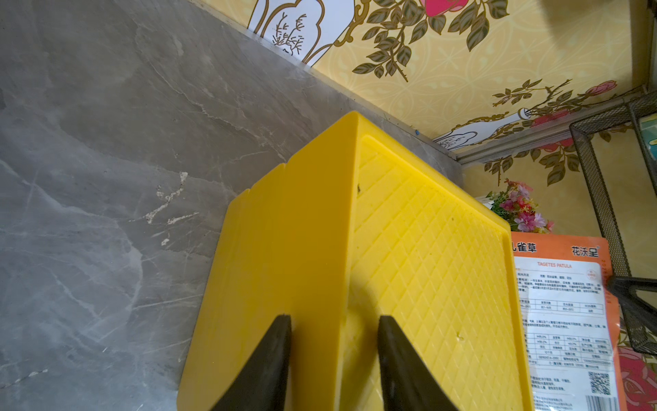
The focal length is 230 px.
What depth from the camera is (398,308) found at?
96 millimetres

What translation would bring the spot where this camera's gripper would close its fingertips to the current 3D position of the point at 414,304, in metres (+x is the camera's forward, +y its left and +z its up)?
(0.008, -0.038, 0.006)

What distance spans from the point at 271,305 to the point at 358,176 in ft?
0.220

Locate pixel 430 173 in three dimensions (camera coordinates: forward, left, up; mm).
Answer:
(137, -60, 15)

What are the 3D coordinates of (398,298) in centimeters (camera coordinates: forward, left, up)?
(9.8, -3.0, -3.9)

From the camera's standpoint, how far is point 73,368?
0.591ft

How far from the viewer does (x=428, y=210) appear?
0.427 feet

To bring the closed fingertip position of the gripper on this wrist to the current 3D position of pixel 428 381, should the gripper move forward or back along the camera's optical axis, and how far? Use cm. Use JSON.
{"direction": "back", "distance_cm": 3.3}

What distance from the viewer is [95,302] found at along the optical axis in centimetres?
19.4

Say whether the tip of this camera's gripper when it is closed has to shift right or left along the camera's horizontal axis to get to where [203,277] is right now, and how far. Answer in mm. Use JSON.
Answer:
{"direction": "left", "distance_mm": 134}

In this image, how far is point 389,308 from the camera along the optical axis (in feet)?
0.302

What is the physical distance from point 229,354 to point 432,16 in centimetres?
44.9

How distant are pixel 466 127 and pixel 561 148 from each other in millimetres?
241

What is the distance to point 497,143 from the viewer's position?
2.199 feet

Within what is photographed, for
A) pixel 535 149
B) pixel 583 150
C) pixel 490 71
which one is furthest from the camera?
pixel 535 149

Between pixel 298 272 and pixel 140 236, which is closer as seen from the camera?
pixel 298 272

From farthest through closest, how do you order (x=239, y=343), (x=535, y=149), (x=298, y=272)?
(x=535, y=149) > (x=239, y=343) > (x=298, y=272)

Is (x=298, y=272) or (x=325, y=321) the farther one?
(x=298, y=272)

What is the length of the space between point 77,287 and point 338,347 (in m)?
0.246

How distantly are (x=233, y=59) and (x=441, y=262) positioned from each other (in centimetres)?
34.2

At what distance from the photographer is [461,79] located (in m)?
0.452

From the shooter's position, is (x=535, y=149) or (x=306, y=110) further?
(x=535, y=149)

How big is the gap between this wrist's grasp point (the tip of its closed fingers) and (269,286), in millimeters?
35

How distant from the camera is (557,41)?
37.7cm

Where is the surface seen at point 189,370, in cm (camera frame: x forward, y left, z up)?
(20.3, 12.4, -14.2)

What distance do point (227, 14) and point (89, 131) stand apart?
0.232 m

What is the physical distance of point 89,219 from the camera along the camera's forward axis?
20.1cm
